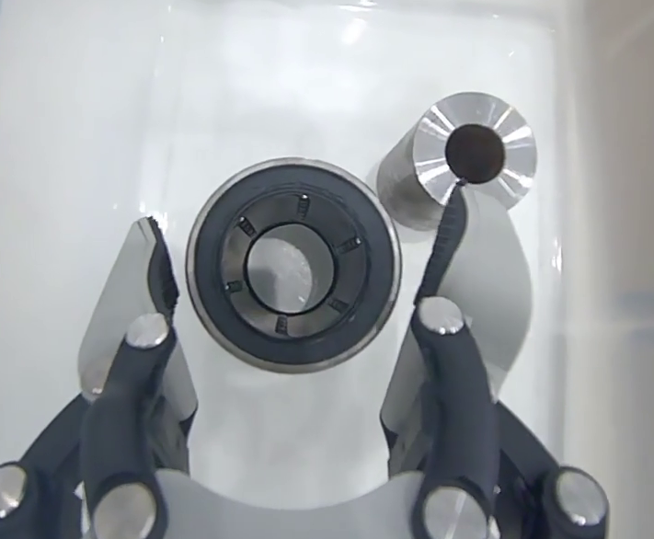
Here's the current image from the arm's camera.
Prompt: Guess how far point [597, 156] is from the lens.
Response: roughly 164 mm

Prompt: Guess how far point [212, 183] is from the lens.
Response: roughly 170 mm

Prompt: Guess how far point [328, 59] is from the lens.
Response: roughly 174 mm

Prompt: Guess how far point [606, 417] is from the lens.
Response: roughly 159 mm

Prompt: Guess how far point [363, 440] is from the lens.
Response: roughly 176 mm

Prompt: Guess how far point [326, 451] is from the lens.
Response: roughly 175 mm

